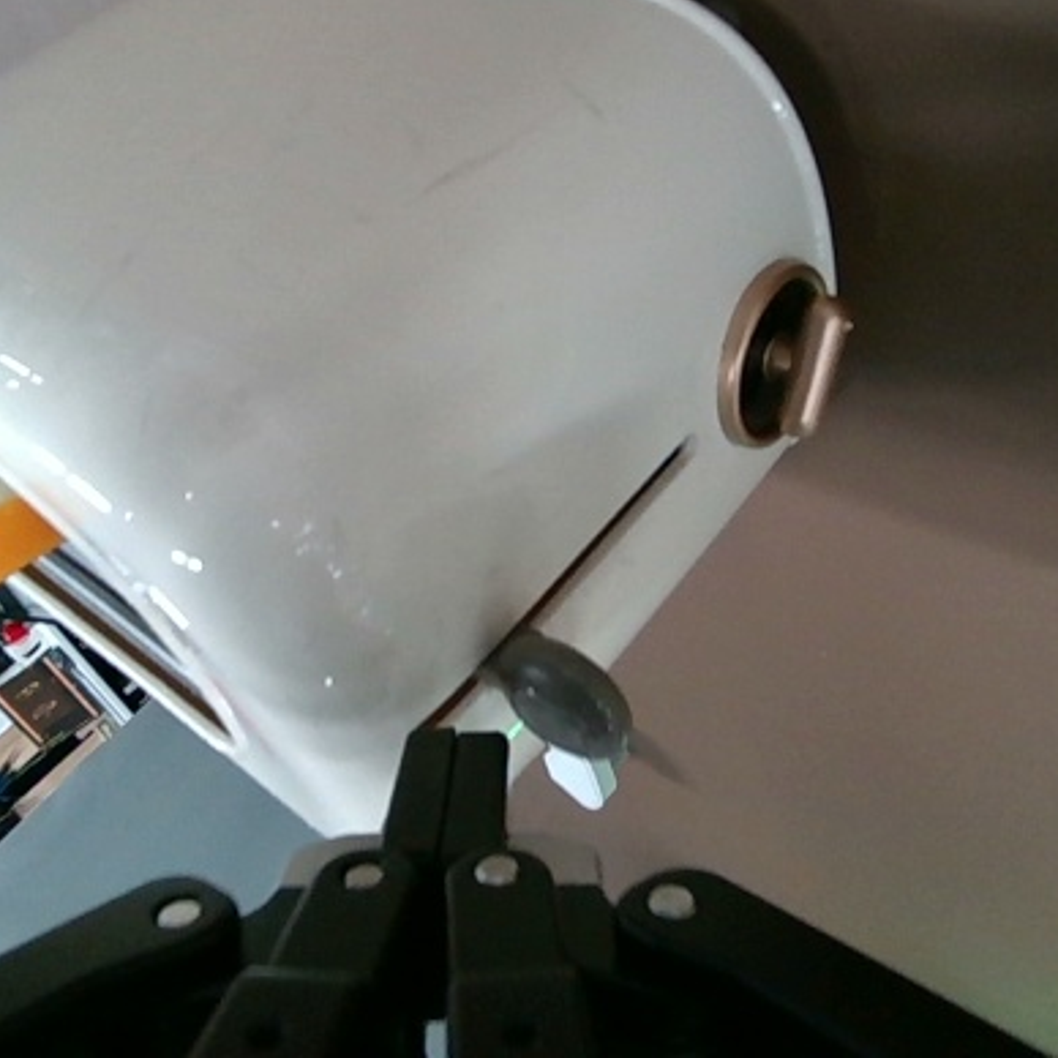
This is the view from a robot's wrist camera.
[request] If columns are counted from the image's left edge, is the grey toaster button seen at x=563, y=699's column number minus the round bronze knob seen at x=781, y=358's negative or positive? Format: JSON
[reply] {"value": "negative"}
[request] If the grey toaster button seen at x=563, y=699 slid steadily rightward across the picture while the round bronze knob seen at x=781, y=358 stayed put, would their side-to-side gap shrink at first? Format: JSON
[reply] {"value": "yes"}
